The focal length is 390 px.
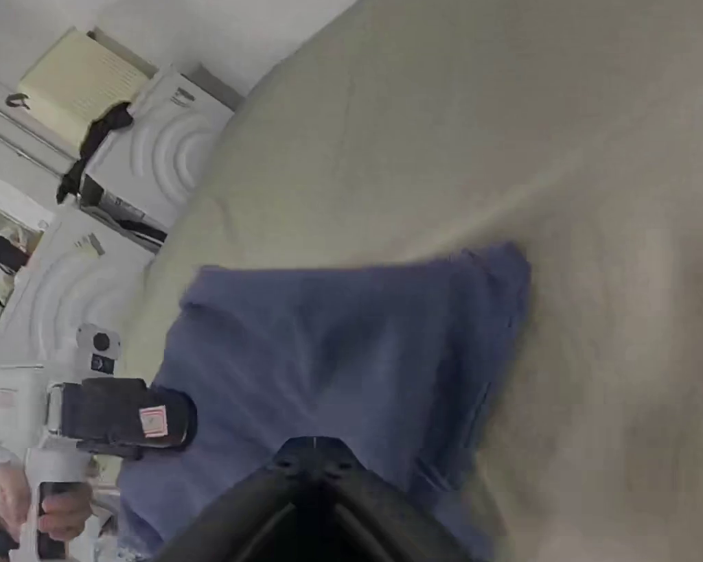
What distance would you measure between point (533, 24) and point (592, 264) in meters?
0.203

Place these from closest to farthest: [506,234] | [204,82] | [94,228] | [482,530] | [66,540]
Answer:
[482,530] < [506,234] < [66,540] < [94,228] < [204,82]

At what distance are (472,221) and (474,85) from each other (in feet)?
0.404

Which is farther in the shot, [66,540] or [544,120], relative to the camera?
[66,540]

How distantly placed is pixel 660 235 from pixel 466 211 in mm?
100

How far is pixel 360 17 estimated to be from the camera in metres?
0.668

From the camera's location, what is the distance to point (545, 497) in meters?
0.108

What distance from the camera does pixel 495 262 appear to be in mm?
162

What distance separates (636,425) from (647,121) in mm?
127

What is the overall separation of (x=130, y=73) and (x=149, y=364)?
1379 mm

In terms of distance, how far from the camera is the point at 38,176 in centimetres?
153.4

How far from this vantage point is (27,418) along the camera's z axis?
0.201m

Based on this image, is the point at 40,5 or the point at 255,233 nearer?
the point at 255,233

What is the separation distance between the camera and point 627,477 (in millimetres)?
92

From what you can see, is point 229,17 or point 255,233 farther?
point 229,17

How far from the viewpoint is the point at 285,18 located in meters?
1.075

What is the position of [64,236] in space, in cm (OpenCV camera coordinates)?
(-84.8, -13.1, 94.5)

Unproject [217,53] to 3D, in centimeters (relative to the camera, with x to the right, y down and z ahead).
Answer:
(-49.8, -87.6, 126.9)

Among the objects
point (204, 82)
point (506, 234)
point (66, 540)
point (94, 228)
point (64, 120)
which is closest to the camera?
point (506, 234)

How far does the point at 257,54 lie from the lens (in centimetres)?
124.1

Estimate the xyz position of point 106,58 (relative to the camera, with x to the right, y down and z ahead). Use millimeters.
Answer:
(-994, -922, 1218)

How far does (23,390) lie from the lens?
20.8 centimetres

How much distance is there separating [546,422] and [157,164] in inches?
52.52
